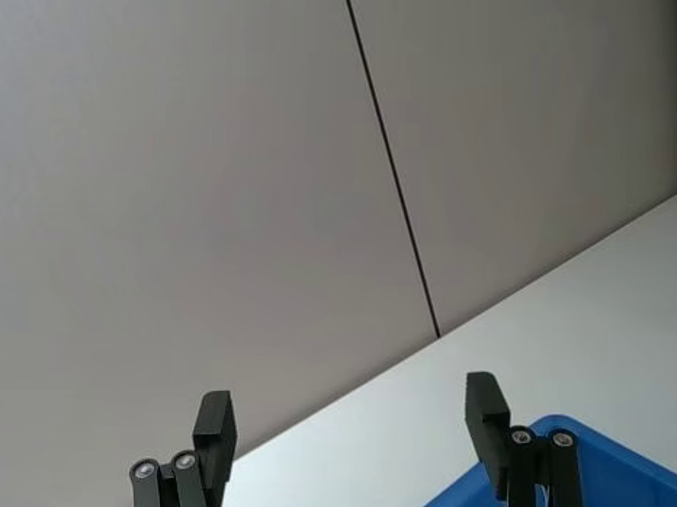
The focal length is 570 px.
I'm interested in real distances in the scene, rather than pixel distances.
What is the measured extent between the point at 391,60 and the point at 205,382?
34.1 cm

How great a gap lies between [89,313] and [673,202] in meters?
0.701

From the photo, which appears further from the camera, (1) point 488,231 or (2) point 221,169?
(1) point 488,231

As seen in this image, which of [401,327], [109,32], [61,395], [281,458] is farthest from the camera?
[401,327]

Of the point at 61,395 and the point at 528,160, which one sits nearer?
the point at 61,395

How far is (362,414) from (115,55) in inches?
14.59

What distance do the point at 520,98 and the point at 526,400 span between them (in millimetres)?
313

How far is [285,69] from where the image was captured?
1.590 ft

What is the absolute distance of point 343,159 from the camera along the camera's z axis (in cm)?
53.0

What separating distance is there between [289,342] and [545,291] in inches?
11.43

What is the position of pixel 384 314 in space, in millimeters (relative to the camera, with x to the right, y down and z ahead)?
(46, 61, 590)

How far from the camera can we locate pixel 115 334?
0.471 m

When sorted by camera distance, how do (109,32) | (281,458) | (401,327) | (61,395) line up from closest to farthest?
(109,32) < (61,395) < (281,458) < (401,327)

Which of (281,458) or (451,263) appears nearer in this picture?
(281,458)

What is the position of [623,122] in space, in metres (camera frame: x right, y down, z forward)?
(0.346, -0.158, 0.684)

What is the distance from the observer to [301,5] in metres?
0.477

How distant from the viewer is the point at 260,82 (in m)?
0.477

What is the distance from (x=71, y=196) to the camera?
0.431 metres

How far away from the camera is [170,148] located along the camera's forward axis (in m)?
0.456

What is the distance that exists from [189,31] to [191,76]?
0.035 meters

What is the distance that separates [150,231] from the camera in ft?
1.525

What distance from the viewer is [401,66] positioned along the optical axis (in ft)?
1.751

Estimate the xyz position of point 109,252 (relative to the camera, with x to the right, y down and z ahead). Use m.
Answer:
(-0.182, -0.001, 0.454)
